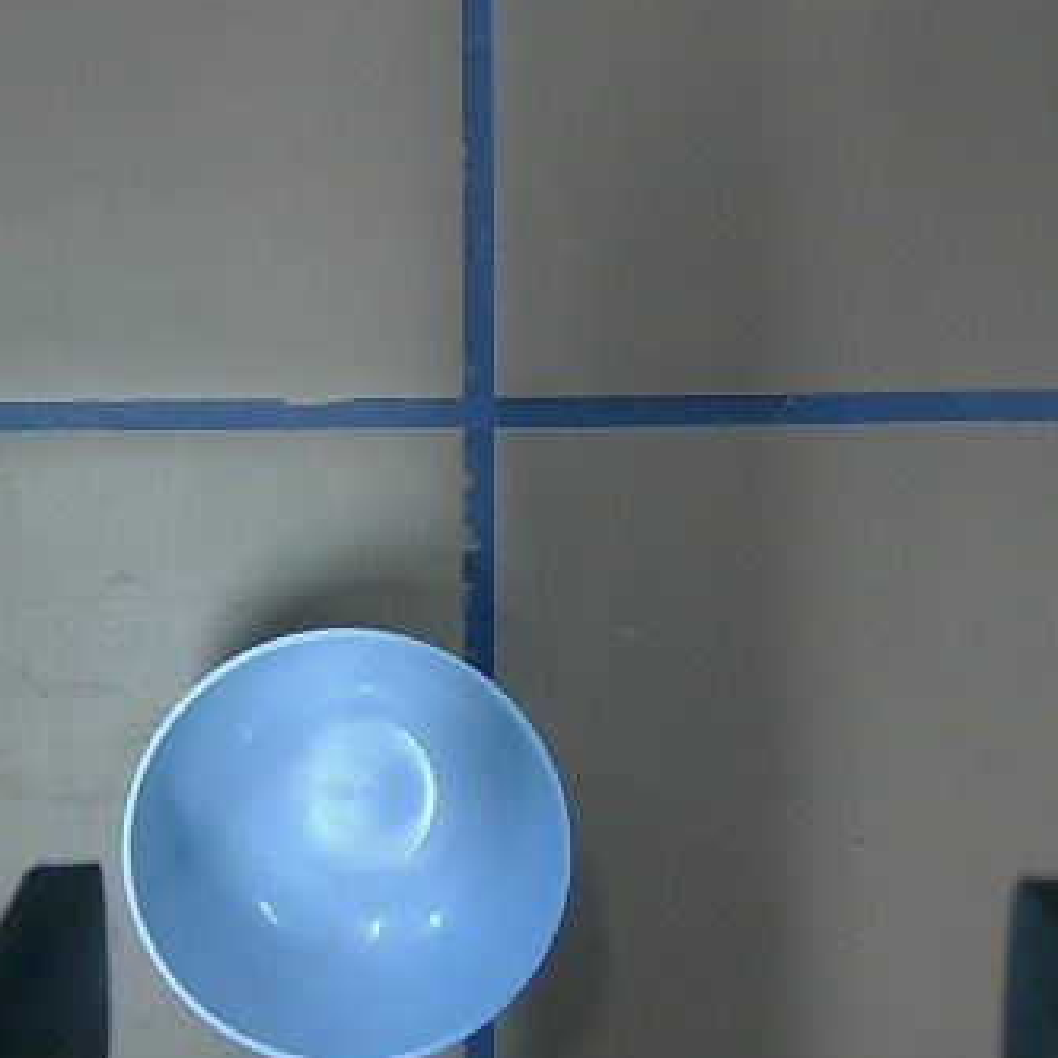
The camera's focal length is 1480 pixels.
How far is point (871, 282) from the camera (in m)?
0.48
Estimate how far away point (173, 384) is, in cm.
49.0
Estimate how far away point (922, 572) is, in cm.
48.8
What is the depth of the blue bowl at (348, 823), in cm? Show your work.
True size: about 13.5 cm
Edges: (125, 849), (568, 849)
Size in pixels = 568 - 125 = 443 px
Depth = focal length * true size / size in pixels = 1480 * 13.5 / 443 = 45.1 cm
